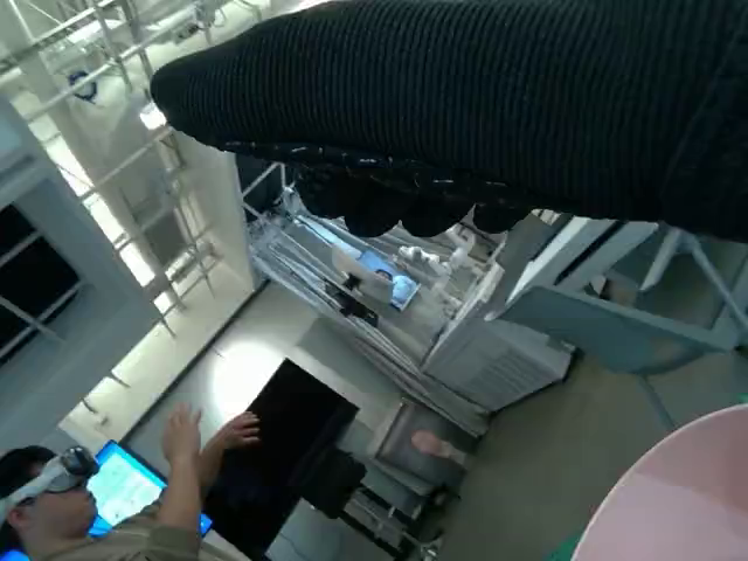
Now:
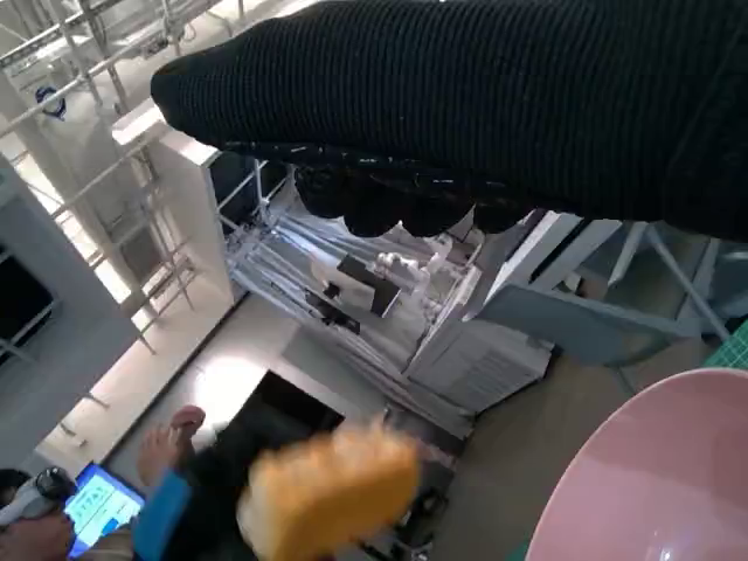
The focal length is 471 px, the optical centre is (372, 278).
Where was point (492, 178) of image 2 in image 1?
on the gripper
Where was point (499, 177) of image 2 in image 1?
on the gripper
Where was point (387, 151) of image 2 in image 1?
on the gripper
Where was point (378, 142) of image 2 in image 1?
on the gripper
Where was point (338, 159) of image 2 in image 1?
on the gripper
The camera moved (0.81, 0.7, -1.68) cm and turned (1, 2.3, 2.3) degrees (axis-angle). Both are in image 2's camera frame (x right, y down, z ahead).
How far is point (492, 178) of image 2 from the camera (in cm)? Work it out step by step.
Same point in image 1: it moves with the camera, so can't triangulate
Estimated depth ≈ 7.7 cm
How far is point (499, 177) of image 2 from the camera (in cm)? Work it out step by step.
Same point in image 1: it moves with the camera, so can't triangulate
Estimated depth ≈ 7.6 cm
